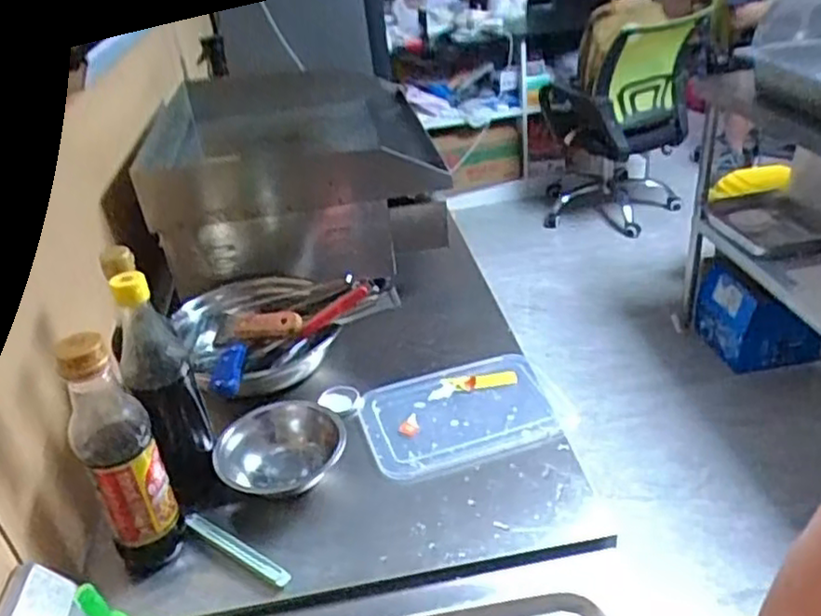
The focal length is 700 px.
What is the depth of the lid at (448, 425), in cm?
80.6
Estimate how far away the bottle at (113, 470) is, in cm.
62.3
